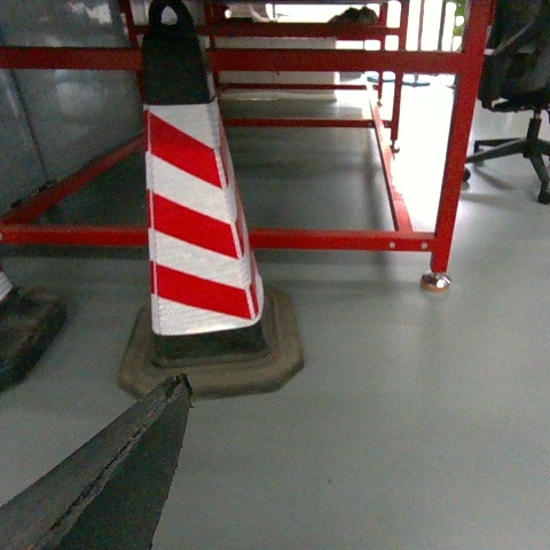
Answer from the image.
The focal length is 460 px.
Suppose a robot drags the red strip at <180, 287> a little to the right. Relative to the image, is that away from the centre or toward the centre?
Toward the centre.
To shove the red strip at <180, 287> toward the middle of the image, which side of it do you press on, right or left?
Left.
